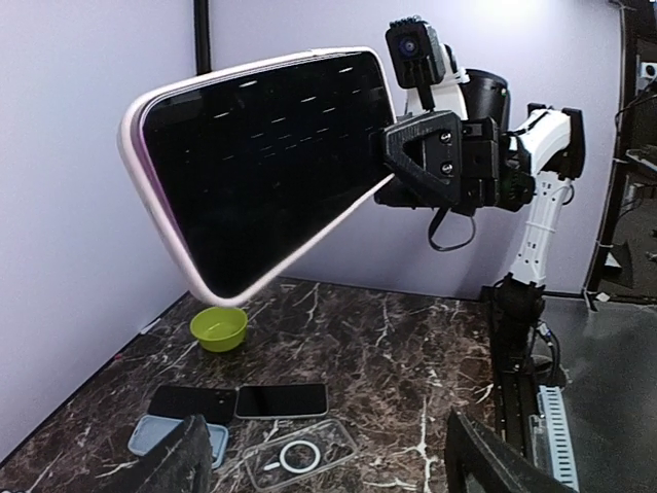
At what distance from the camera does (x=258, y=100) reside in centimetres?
10.9

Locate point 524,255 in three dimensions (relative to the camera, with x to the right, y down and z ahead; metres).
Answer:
(0.336, 0.015, 0.541)

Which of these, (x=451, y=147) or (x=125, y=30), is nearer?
(x=451, y=147)

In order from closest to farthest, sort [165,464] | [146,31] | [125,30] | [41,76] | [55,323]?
[165,464], [41,76], [55,323], [125,30], [146,31]

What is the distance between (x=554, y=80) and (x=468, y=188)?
0.620m

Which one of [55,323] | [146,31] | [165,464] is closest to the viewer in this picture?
[165,464]

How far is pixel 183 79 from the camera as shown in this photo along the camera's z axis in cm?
76.3

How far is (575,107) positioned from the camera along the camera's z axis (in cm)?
59.4

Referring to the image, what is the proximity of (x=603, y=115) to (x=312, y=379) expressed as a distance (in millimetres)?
813

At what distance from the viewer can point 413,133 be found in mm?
185

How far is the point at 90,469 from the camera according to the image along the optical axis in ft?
1.200

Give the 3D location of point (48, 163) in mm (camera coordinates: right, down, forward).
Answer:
(-477, -143, 459)

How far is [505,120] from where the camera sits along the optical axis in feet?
1.034

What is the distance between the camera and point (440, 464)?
405 mm

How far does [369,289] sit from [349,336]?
0.609 feet

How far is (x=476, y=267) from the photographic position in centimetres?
81.5

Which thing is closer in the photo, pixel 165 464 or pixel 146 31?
pixel 165 464

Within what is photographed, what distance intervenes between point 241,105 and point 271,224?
0.135 ft

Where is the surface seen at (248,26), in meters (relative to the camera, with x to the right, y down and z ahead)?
(-0.196, -0.547, 0.745)

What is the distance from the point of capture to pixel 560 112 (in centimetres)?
42.6

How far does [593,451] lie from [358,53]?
23.47 inches

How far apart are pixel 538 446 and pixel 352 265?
0.629 metres

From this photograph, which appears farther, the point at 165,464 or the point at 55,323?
the point at 55,323
